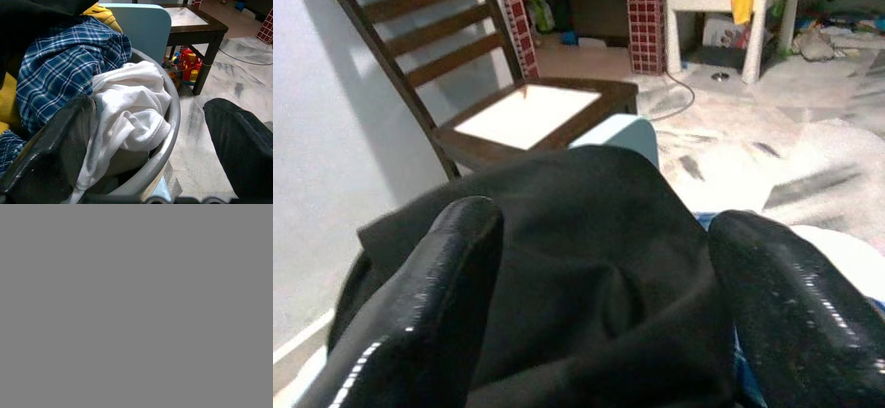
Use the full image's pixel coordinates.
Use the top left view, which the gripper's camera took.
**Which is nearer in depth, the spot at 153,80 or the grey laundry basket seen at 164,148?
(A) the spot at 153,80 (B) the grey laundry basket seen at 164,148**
B

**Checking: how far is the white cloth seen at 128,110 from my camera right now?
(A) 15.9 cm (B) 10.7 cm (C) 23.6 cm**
A

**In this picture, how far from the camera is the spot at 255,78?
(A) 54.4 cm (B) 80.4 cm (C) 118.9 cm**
C

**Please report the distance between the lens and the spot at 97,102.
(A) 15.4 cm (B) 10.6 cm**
A

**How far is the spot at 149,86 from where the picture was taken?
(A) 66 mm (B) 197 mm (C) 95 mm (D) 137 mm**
B

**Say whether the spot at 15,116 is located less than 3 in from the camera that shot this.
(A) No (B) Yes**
A

